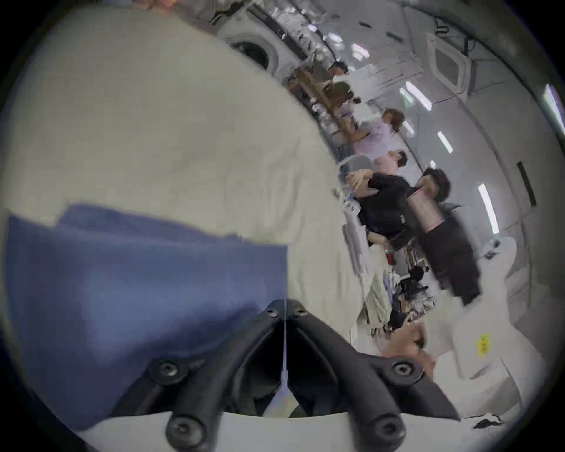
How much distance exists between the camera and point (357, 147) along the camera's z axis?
1250mm

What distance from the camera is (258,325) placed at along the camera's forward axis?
0.079 metres

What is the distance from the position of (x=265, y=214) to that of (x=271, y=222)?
1.5cm

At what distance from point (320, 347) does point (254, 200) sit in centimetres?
18.8

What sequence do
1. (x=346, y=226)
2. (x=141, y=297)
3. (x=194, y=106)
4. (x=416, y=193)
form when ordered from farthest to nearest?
(x=346, y=226)
(x=194, y=106)
(x=416, y=193)
(x=141, y=297)

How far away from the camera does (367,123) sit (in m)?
1.134

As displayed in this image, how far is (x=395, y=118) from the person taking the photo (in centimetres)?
105.7

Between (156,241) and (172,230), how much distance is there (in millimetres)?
18

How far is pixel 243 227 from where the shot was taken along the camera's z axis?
0.187m

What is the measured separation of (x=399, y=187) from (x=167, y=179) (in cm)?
121.5

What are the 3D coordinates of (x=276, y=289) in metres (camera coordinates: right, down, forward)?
(-0.008, 0.075, 0.193)

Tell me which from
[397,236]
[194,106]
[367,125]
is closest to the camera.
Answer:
[194,106]

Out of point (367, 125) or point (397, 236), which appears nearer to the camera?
point (397, 236)

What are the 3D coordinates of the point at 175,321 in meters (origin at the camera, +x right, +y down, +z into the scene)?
(-0.079, 0.070, 0.095)

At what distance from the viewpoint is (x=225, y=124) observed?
21.7 cm

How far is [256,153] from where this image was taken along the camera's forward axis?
0.845 ft

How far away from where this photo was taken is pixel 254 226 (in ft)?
0.666

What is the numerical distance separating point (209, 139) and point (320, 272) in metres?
0.283

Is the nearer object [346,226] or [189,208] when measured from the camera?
[189,208]

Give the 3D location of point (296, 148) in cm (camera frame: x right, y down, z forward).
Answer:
(3.8, -21.4, 42.8)

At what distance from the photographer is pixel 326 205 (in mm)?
452

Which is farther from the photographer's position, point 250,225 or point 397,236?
point 397,236
